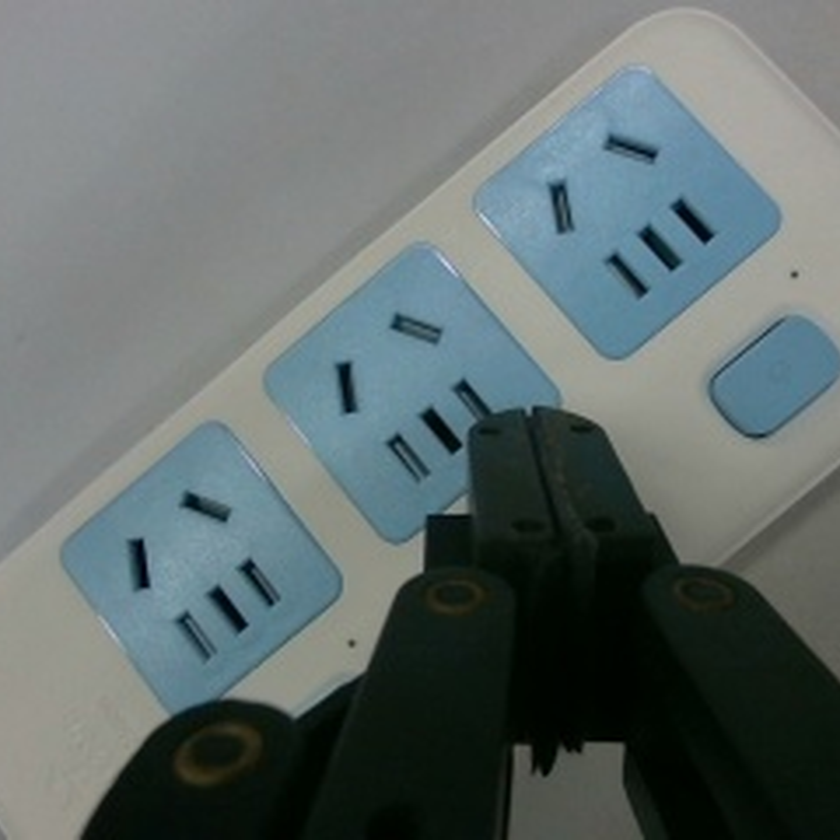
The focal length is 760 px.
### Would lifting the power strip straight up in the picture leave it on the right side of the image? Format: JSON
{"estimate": "yes"}

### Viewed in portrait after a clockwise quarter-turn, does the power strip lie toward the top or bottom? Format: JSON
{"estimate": "bottom"}

